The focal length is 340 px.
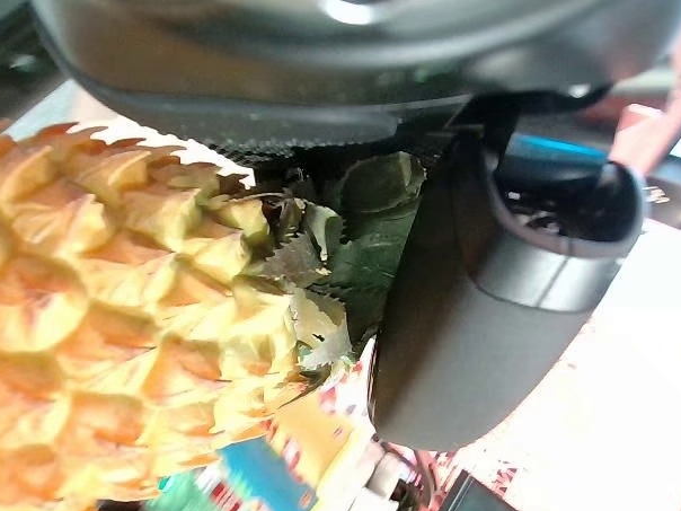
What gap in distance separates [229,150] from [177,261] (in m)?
0.03

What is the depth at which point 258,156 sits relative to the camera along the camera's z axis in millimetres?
86

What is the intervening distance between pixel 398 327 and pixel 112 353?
60mm

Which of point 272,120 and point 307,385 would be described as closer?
point 272,120

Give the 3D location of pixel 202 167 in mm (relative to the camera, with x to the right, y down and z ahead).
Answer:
(-33, -21, 86)

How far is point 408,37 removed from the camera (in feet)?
0.14

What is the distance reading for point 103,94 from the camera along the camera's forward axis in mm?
57

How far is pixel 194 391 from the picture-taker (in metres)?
0.08

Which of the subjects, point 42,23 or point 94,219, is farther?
point 94,219

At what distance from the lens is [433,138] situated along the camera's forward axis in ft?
0.21

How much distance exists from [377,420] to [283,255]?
0.152ft

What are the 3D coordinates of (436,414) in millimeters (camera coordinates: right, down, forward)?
(21, 34, 71)

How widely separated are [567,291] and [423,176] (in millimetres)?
36

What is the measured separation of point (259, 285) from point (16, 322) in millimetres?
46

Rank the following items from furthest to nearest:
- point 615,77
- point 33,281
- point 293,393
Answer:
point 293,393 > point 33,281 > point 615,77

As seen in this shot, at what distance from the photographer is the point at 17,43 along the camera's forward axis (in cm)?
18.5

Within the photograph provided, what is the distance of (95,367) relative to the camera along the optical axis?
7.3 centimetres

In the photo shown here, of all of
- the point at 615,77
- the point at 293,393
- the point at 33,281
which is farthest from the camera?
the point at 293,393

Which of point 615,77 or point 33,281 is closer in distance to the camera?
point 615,77

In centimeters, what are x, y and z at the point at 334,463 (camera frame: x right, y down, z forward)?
(-0.6, 20.1, 32.5)

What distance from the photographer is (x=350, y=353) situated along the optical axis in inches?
3.66

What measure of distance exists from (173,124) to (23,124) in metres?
0.22

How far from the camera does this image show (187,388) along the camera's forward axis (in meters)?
0.08
